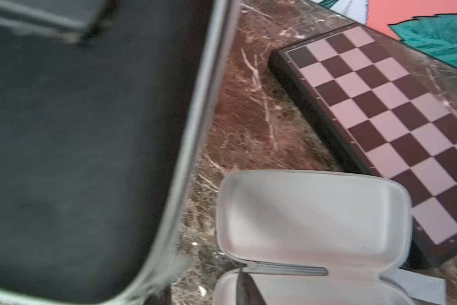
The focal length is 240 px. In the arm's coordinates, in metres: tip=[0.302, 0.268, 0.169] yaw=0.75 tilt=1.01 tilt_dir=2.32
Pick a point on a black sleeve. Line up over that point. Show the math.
Black sleeve: at (39, 152)
Where the gripper would land: (201, 299)
Gap right in the picture ~ -0.036 m
Gap up in the picture ~ 0.021 m
Picture right, in the arm's axes = (cos(yaw), sin(yaw)) = (cos(0.75), sin(0.75)) = (0.732, 0.682)
Picture up, in the arm's axes = (-sin(yaw), cos(yaw)) = (-0.682, 0.732)
Move = gap right * picture right + gap up * picture up = -0.036 * (0.732, 0.682) + 0.021 * (-0.682, 0.732) = (-0.041, -0.009) m
New position = tip + move = (0.302, 0.268) + (-0.041, -0.009) = (0.261, 0.259) m
Length of the move = sqrt((-0.041)**2 + (-0.009)**2) = 0.042 m
Lined up before the move (within 0.02 m)? 0.042 >= 0.02, so no
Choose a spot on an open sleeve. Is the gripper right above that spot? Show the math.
Open sleeve: at (312, 215)
Where the gripper would land: (201, 299)
Gap right in the picture ~ 0.107 m
Gap up in the picture ~ 0.065 m
Picture right, in the arm's axes = (cos(yaw), sin(yaw)) = (cos(0.75), sin(0.75)) = (0.732, 0.682)
Picture up, in the arm's axes = (-sin(yaw), cos(yaw)) = (-0.682, 0.732)
Move = gap right * picture right + gap up * picture up = 0.107 * (0.732, 0.682) + 0.065 * (-0.682, 0.732) = (0.034, 0.121) m
New position = tip + move = (0.302, 0.268) + (0.034, 0.121) = (0.336, 0.389) m
Length of the move = sqrt(0.034**2 + 0.121**2) = 0.126 m
Lined up (within 0.02 m)? 0.126 >= 0.02, so no
